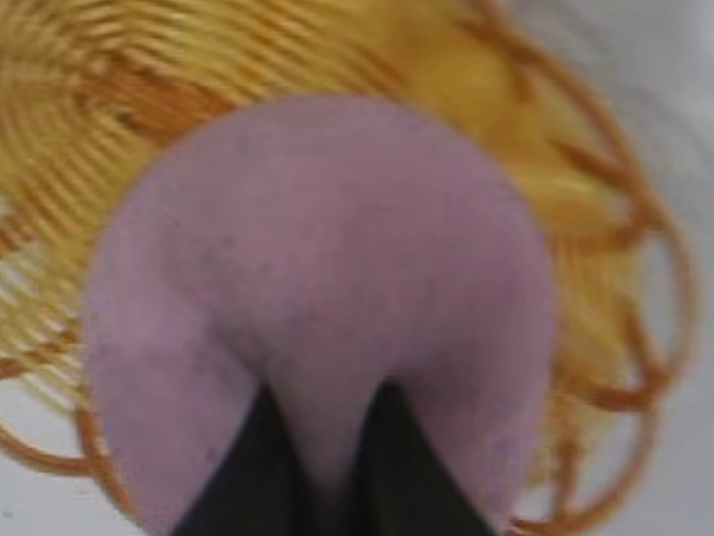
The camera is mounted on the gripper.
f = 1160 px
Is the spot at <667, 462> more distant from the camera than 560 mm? No
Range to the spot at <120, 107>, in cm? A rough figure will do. 23 cm
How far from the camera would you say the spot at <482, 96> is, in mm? 197 mm
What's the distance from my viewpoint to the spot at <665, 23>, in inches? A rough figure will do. 8 in
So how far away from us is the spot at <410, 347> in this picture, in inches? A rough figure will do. 4 in
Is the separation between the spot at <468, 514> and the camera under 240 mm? Yes
